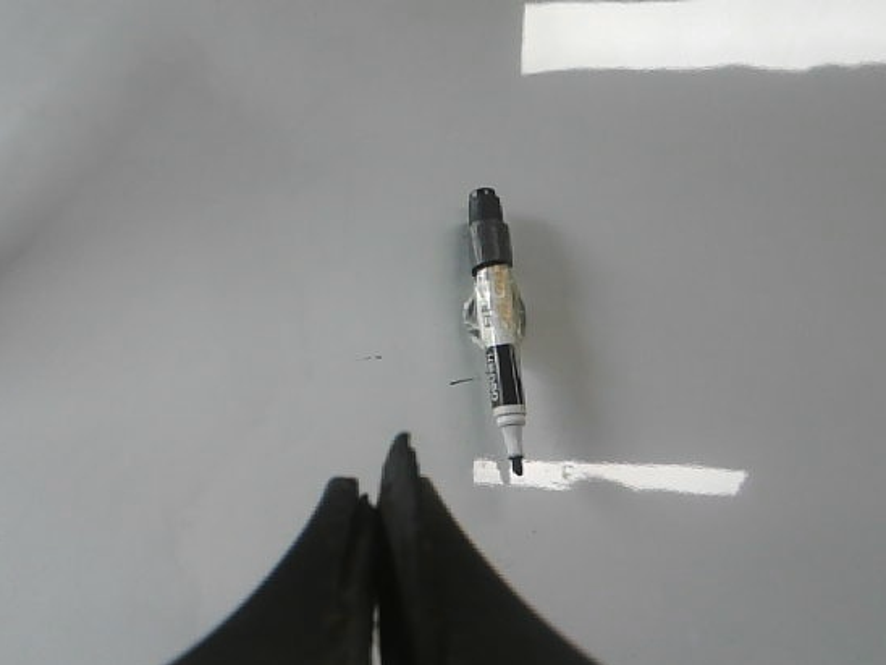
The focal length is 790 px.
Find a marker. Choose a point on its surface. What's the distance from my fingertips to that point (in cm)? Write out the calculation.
Where the fingertips would meet: at (380, 582), depth ≈ 11.6 cm
Marker: at (498, 303), depth ≈ 36.7 cm
Ahead = object depth − fingertip depth = 36.7 − 11.6 = 25.1 cm
Right of the fingertips ≈ 5.4 cm
Down from the fingertips ≈ -5.7 cm
Total distance = √(ahead² + right² + down²) = √(25.1² + 5.4² + (-5.7)²) = 26.3 cm
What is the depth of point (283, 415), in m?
0.383
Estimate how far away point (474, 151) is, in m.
0.411
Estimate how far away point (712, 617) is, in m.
0.360
